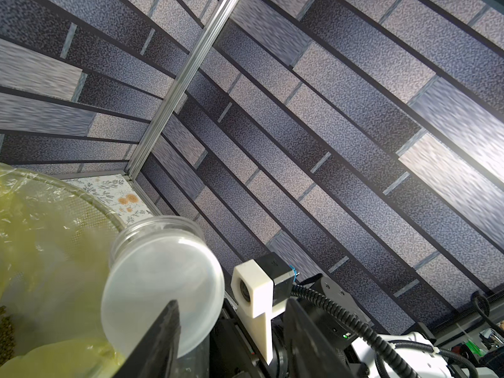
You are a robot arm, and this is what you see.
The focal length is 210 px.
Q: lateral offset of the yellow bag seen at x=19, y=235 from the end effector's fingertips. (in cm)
left by 24.4 centimetres

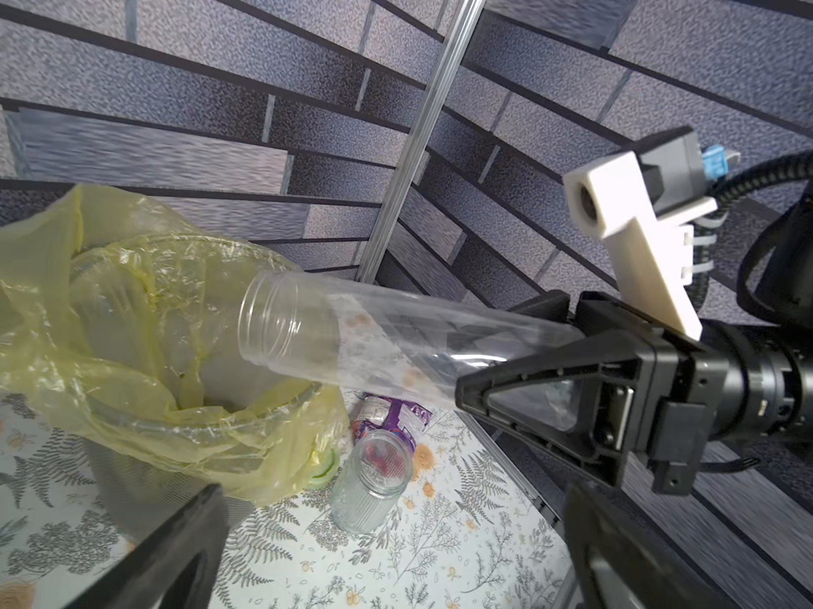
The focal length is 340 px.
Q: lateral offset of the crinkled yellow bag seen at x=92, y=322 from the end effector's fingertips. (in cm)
left by 24.4 centimetres

